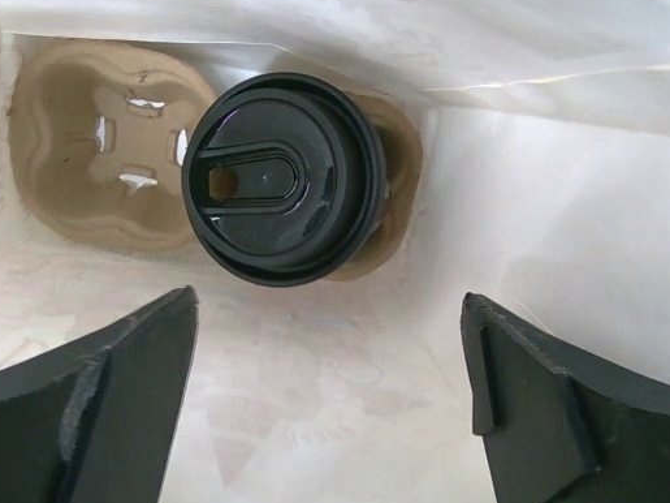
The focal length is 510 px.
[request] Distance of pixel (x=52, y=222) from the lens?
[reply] 274 millimetres.
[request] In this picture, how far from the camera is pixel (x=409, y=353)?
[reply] 220 millimetres.
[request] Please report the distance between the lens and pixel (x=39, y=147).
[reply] 261 millimetres.
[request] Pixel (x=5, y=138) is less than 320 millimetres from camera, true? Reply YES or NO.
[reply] YES.
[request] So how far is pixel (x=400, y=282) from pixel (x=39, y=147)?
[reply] 201 millimetres.
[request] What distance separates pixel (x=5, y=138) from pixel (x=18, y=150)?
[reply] 8 millimetres.
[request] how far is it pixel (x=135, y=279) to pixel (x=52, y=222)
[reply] 64 millimetres.
